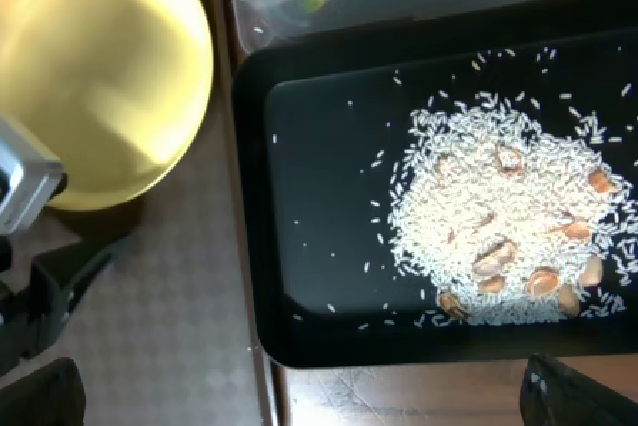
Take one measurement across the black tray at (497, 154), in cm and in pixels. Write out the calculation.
Actual span ≈ 19.0 cm
Opposite edges: (491, 12), (508, 357)
Apparent span = √((508 − 491)² + (357 − 12)²) = 345 px
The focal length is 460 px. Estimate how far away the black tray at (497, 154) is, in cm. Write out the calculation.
Depth = focal length × actual span ÷ apparent span = 460 × 19.0 ÷ 345 = 25.3 cm
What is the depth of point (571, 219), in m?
0.27
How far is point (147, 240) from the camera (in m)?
0.32
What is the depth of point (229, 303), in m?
0.31
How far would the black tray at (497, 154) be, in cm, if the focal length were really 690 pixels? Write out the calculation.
Depth = focal length × actual span ÷ apparent span = 690 × 19.0 ÷ 345 = 38.0 cm
